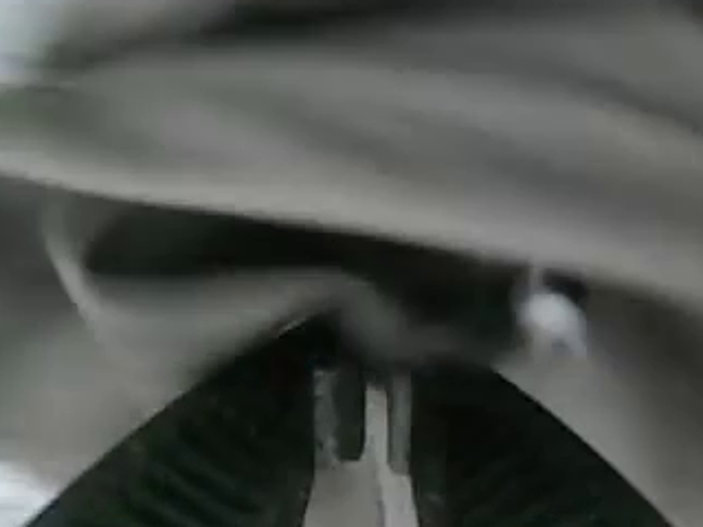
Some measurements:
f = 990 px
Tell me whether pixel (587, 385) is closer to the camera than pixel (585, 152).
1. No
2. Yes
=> 1.
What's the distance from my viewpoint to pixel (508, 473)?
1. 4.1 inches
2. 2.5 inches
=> 1.
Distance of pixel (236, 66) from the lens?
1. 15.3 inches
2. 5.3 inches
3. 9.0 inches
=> 2.
